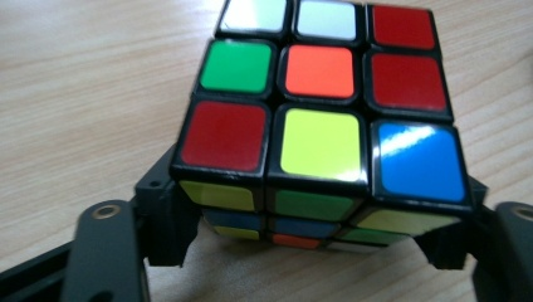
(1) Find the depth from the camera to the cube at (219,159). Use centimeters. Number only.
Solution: 4.9
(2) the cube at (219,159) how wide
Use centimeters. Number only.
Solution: 1.6
